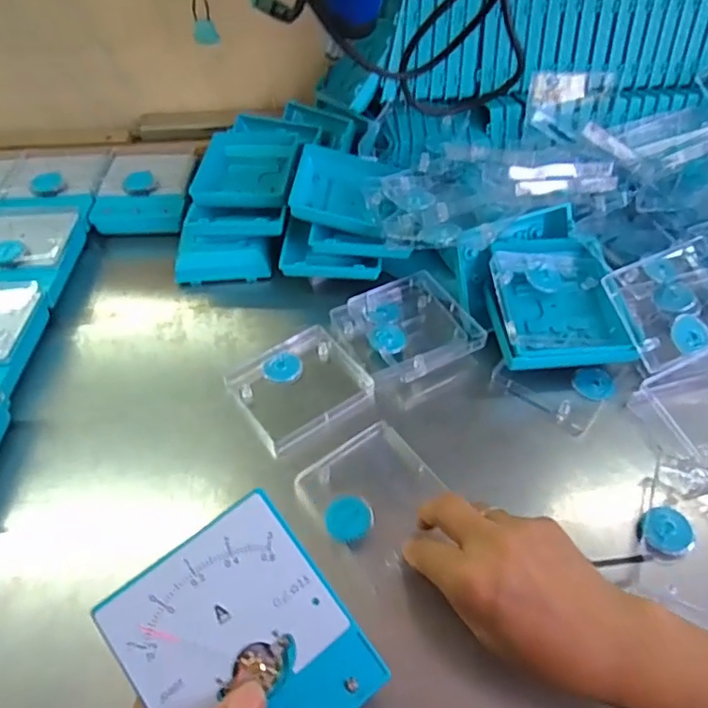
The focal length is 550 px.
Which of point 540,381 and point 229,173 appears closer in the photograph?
point 540,381

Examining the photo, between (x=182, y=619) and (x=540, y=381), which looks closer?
(x=182, y=619)

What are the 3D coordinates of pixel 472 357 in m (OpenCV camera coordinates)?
(0.103, 0.003, 0.474)

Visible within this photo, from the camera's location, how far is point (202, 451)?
16.89 inches

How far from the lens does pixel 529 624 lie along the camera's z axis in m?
0.27

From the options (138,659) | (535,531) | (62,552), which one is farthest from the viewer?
(62,552)

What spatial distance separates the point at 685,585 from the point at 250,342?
37.7 cm

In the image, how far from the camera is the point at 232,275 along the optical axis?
1.803 feet

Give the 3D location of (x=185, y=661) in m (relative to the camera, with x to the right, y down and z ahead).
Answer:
(-0.079, 0.143, 0.255)

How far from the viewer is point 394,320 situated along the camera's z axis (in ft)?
1.66

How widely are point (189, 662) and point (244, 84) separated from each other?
2.059 ft

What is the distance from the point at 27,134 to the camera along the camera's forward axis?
668 millimetres

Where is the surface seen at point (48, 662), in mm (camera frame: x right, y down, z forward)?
(-197, 199, 353)

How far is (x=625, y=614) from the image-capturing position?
0.899 ft

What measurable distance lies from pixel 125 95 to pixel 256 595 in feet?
2.00

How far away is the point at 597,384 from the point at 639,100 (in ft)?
0.99

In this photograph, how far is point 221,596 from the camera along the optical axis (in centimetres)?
26.5

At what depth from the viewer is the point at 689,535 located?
363 mm

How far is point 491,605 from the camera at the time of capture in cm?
27.8

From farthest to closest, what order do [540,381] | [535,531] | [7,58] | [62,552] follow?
[7,58]
[540,381]
[62,552]
[535,531]

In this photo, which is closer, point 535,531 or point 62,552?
point 535,531

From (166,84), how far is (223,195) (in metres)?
0.20

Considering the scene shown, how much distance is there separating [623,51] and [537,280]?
0.27 metres
